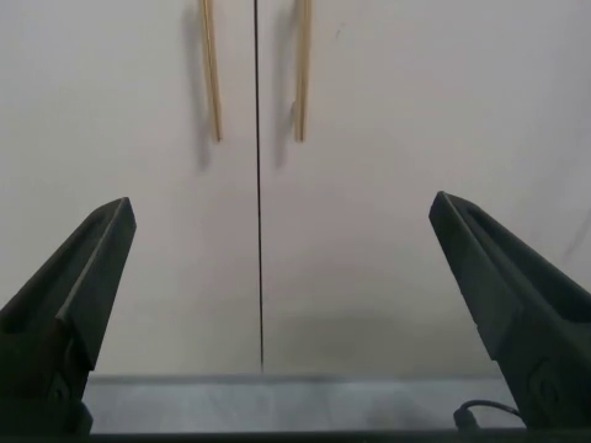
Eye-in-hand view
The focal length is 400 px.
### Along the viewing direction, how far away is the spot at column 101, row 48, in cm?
33.3 cm.

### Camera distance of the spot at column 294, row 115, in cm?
39.0 cm.

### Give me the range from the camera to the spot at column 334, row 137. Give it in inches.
16.2 in.

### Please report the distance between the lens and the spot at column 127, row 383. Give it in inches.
31.2 in.

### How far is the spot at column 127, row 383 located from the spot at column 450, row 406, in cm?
65.1 cm.

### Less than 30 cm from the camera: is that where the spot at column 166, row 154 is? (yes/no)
No.

